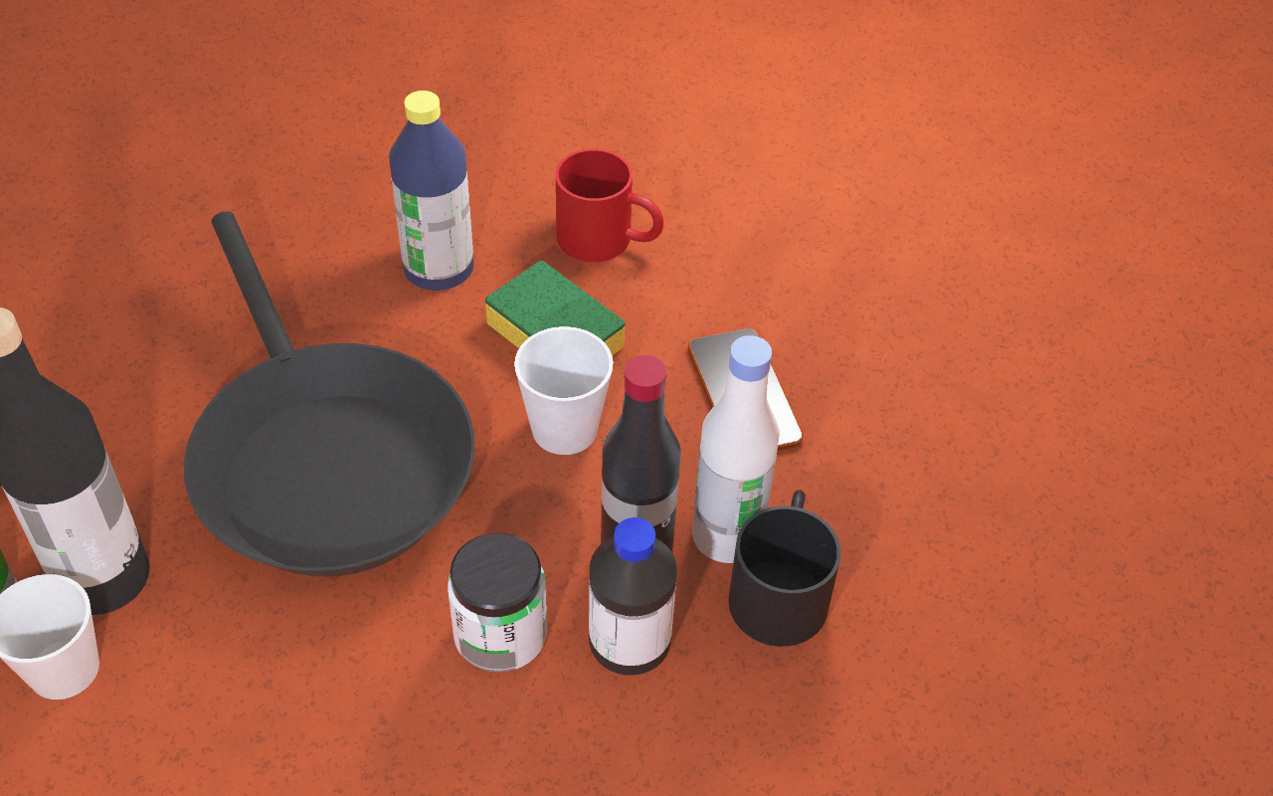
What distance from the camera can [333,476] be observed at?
4.257 ft

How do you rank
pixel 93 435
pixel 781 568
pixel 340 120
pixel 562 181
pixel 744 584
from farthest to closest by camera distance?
pixel 340 120 → pixel 562 181 → pixel 781 568 → pixel 744 584 → pixel 93 435

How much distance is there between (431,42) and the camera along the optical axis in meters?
1.691

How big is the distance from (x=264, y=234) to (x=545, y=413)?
40.2 centimetres

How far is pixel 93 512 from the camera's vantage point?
1124 millimetres

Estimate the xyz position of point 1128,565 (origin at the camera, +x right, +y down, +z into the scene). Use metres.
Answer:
(0.411, 0.140, 1.266)

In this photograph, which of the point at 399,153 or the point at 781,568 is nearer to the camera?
the point at 781,568

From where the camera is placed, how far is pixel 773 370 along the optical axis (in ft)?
4.538

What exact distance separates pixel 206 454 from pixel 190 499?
0.062 m

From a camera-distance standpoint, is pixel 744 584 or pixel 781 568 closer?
pixel 744 584

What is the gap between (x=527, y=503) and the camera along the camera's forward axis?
1.290 m

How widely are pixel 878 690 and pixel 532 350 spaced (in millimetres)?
403

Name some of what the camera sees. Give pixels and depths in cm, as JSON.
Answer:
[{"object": "mug", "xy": [599, 218], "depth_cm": 143.3}, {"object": "jar", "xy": [497, 602], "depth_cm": 111.5}]

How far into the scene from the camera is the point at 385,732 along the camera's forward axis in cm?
114.9

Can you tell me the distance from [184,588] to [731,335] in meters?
0.534

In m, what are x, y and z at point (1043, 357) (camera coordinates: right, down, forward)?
(0.380, -0.038, 1.414)

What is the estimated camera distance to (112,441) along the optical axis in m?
1.320

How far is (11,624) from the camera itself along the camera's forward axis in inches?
45.04
